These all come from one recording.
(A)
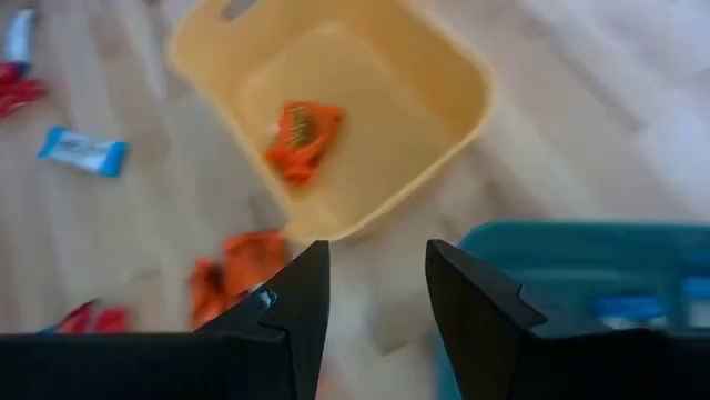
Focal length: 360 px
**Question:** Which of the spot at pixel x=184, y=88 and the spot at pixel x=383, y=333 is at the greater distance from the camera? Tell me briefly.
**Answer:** Probably the spot at pixel x=184, y=88.

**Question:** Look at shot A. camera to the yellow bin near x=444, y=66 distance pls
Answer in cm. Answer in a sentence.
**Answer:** The depth is 23 centimeters.

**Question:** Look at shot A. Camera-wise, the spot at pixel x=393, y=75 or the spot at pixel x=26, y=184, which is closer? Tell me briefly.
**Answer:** the spot at pixel x=393, y=75

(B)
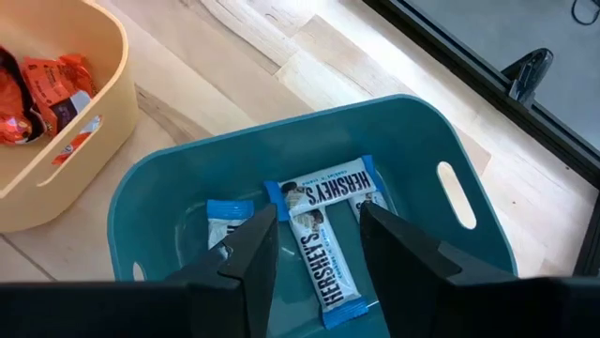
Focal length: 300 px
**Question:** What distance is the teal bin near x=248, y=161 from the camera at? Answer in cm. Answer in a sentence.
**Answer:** I'd estimate 20 centimeters.

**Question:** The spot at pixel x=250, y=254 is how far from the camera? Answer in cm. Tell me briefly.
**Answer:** Estimated at 7 centimeters.

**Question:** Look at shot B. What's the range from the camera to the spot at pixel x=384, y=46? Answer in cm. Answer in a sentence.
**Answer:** It's roughly 31 centimeters from the lens.

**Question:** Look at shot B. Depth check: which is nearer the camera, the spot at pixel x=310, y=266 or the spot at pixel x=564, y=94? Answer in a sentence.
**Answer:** Pretty sure it's the spot at pixel x=310, y=266.

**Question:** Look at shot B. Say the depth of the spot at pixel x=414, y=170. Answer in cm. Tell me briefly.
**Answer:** About 23 centimeters.

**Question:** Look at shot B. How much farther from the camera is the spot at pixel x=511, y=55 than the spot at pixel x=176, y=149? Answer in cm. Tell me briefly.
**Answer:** By about 143 centimeters.

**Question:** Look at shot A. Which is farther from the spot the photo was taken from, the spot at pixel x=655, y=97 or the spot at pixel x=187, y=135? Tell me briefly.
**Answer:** The spot at pixel x=187, y=135, I'd say.

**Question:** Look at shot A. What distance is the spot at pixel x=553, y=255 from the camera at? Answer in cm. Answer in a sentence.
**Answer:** The depth is 21 centimeters.

